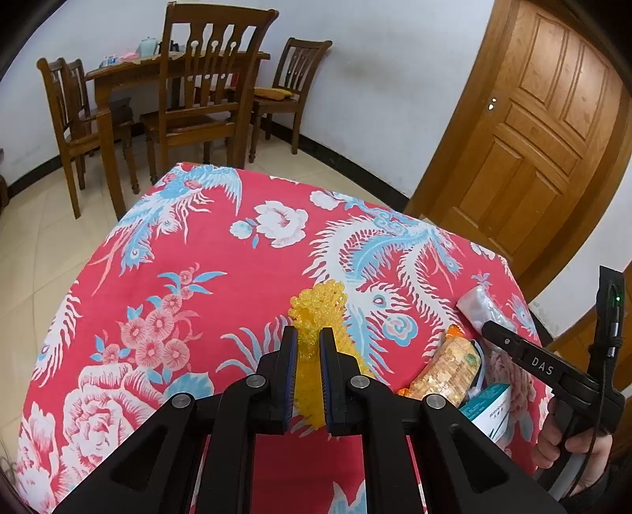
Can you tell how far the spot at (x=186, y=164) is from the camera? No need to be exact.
286mm
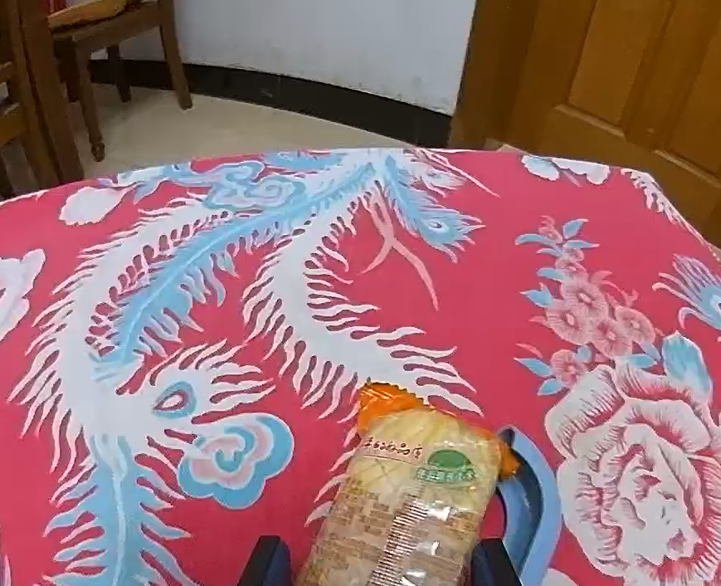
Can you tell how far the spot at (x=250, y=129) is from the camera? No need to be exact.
1523mm
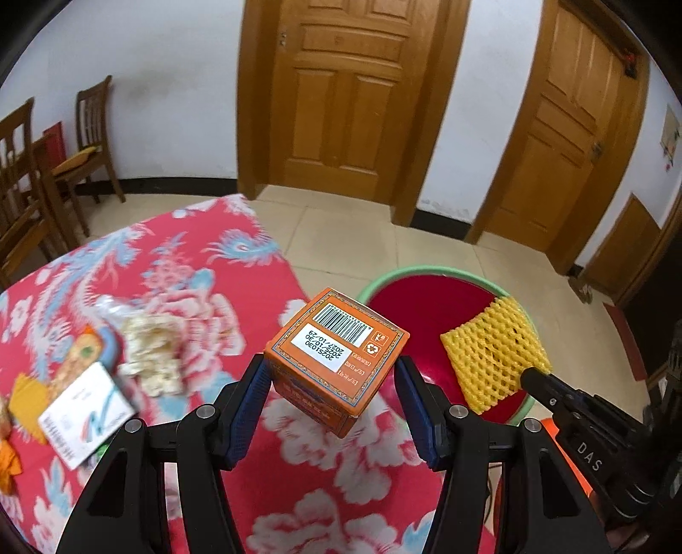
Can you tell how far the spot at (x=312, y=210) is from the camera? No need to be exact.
1380mm
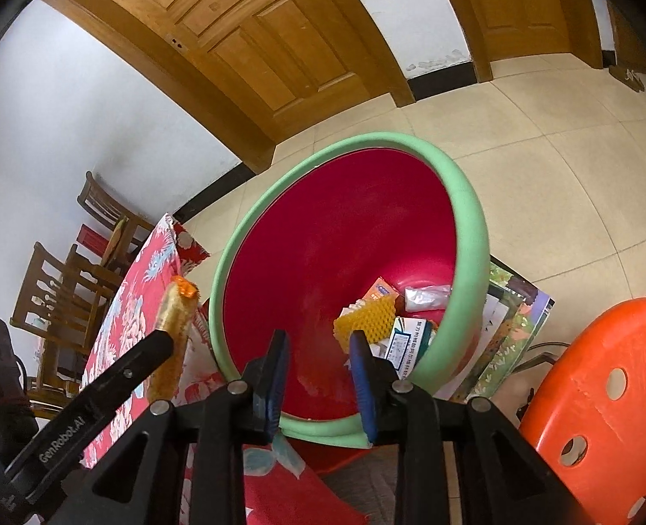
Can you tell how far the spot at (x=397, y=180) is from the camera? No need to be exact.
231mm
